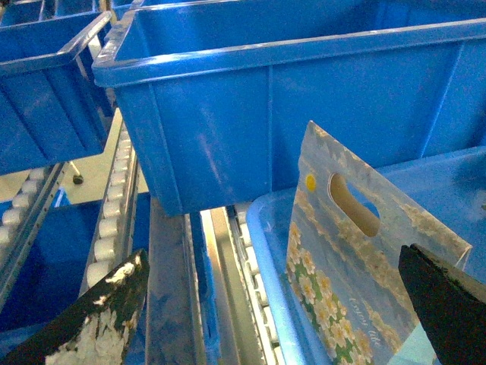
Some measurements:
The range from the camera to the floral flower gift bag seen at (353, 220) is 17.1 centimetres.
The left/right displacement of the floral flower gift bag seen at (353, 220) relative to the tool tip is 4.9 centimetres to the right.
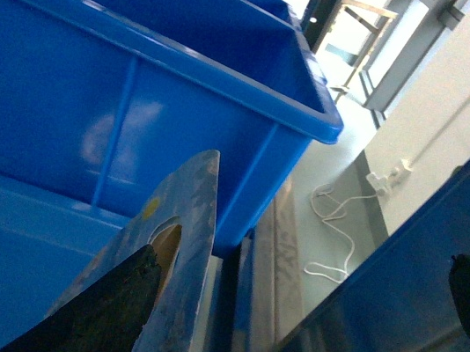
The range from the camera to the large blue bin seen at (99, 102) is 23.2 centimetres.
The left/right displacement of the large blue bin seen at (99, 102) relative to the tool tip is 12.7 centimetres to the left.
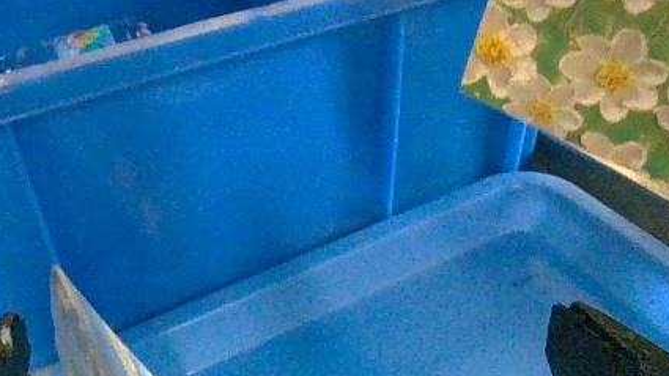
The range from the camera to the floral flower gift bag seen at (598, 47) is 21.4 centimetres.
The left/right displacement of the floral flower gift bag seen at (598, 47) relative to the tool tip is 11.3 centimetres to the right.
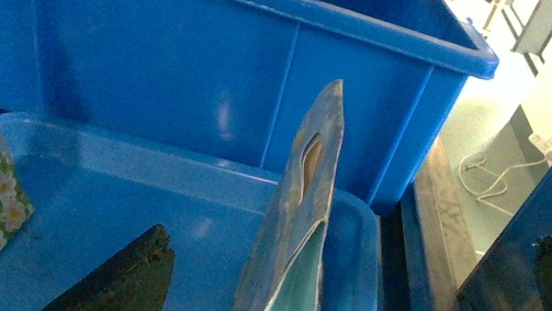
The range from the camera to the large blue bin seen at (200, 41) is 31.8 centimetres.
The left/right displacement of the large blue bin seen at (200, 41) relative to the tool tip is 9.6 centimetres to the left.
